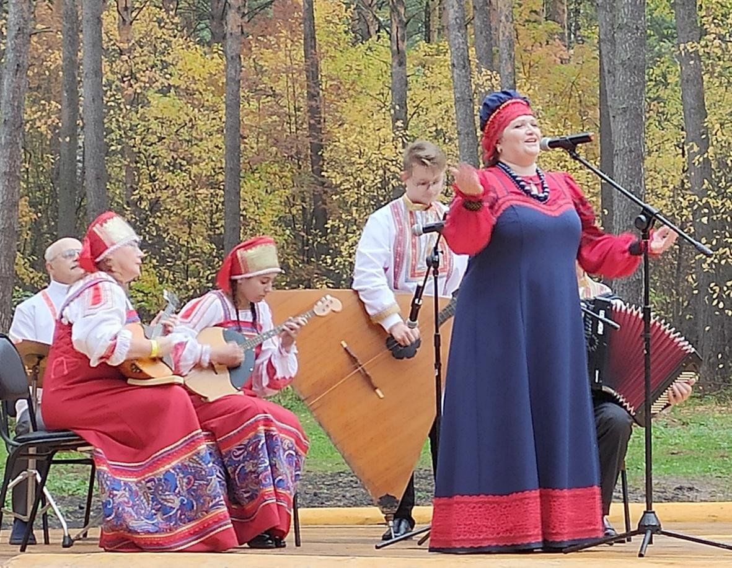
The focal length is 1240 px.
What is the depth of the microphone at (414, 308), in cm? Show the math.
Edge pixels: (420, 282), (411, 328)
Actual size parallel to the image plane ≈ 18.3 cm
Size in pixels = √((420 - 411)² + (328 - 282)²) = 47 px
Distance = focal length × actual size / size in pixels = 1240 × 18.3 / 47 = 482.8 cm
